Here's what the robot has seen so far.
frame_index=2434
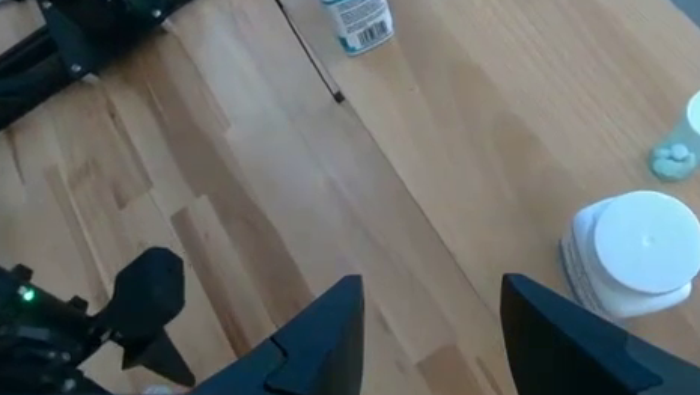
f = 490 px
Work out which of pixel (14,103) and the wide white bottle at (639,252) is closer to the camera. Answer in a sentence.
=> The wide white bottle at (639,252) is the nearer one.
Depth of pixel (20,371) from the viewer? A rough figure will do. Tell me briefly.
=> 28 centimetres.
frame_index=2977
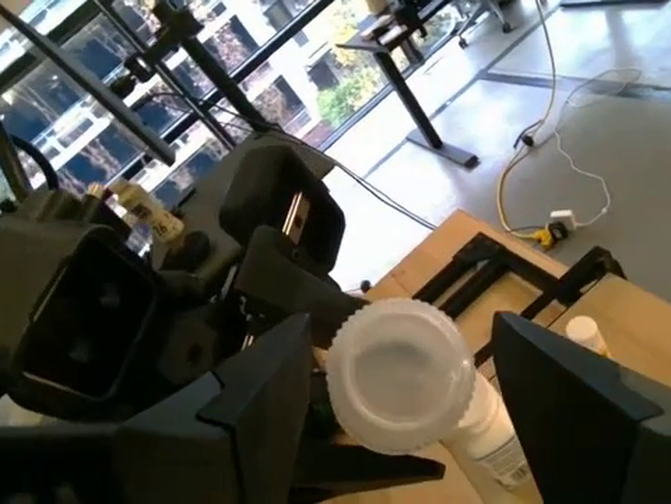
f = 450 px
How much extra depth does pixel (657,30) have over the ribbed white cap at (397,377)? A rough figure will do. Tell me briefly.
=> About 197 centimetres further away.
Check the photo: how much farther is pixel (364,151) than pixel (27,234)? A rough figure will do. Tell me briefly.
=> 295 centimetres more distance.
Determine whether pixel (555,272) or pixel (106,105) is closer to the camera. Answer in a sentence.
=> Pixel (555,272) is closer.
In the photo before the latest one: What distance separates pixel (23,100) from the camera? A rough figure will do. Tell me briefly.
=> 57 centimetres, roughly.
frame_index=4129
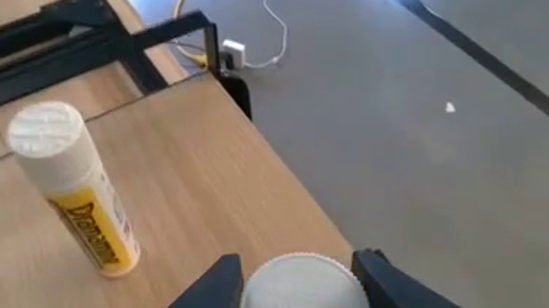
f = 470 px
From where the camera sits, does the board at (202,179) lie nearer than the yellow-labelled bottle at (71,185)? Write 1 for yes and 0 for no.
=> 0
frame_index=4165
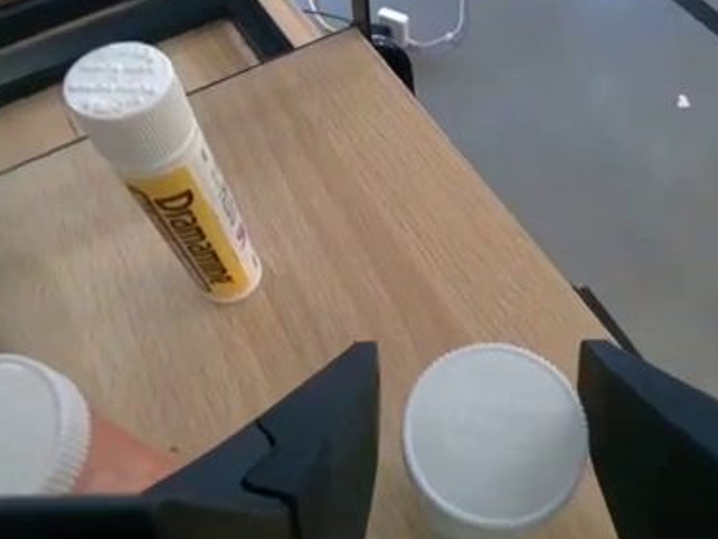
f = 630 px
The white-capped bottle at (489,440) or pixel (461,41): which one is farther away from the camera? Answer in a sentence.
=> Pixel (461,41) is further.
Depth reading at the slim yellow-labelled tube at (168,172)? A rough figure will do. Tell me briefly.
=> Around 12 centimetres.
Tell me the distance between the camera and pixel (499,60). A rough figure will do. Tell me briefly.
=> 152 centimetres, roughly.
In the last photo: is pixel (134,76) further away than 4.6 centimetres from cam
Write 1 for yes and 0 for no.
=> 1
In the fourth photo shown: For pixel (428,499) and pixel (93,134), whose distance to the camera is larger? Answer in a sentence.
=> The farther one is pixel (93,134).
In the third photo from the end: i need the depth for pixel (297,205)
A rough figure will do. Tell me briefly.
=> Roughly 20 centimetres.
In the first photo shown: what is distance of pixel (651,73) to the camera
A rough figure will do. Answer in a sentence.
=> It's 27 centimetres away.
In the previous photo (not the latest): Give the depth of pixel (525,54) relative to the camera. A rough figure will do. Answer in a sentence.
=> The depth is 172 centimetres.
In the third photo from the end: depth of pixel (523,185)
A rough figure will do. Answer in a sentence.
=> Pixel (523,185) sits about 196 centimetres away.
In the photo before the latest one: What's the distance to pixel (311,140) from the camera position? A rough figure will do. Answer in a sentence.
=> I'd say 146 centimetres.
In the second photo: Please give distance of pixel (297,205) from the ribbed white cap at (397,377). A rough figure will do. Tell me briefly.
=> Straight line: 12 centimetres.
